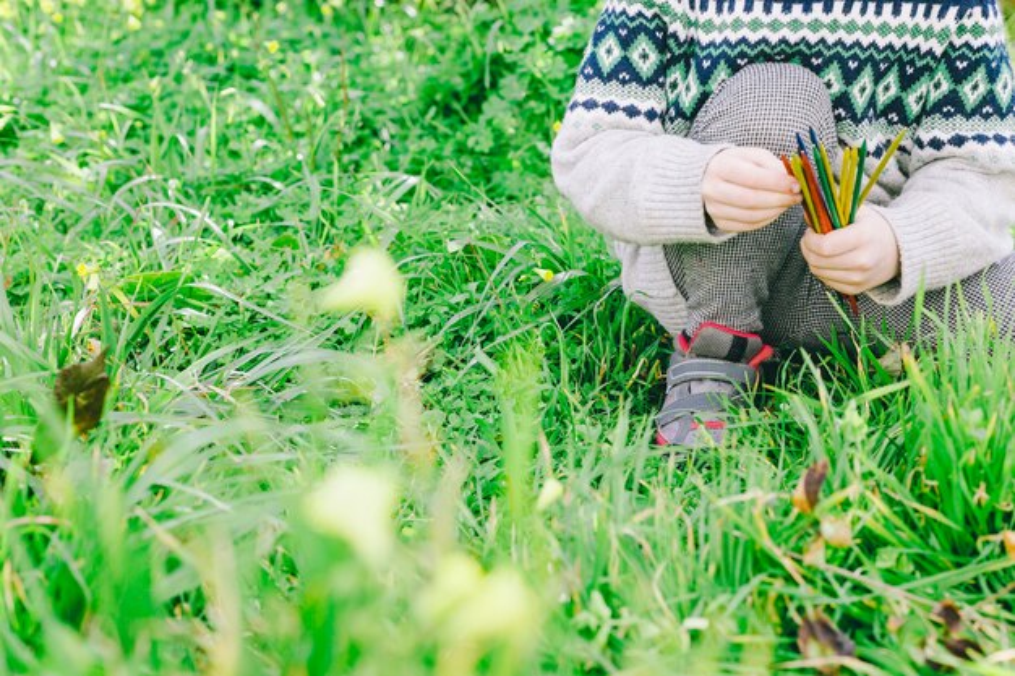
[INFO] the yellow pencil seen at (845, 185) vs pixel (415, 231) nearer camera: the yellow pencil seen at (845, 185)
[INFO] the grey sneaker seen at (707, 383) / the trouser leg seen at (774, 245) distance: 14 cm
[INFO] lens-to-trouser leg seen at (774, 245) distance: 165 cm
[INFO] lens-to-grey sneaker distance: 165 cm
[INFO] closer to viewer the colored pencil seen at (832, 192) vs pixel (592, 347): the colored pencil seen at (832, 192)
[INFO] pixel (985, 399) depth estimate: 140 cm
